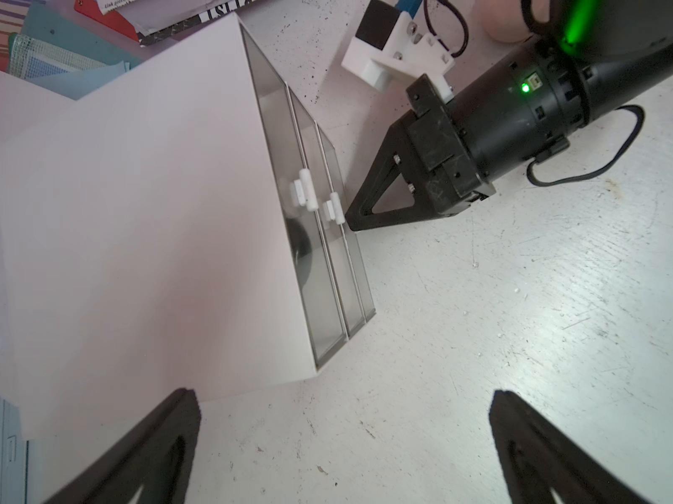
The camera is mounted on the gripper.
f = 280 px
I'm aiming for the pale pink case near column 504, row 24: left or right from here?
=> right
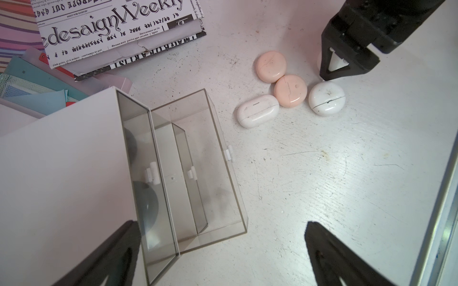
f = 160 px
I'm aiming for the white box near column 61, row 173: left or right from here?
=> left
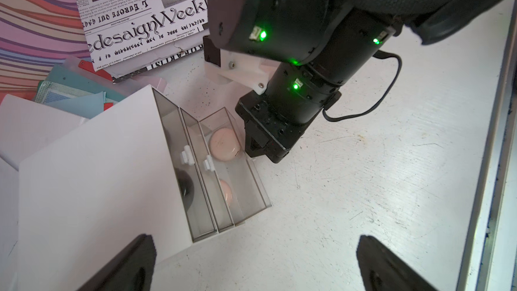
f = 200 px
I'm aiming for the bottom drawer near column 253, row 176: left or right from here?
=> left
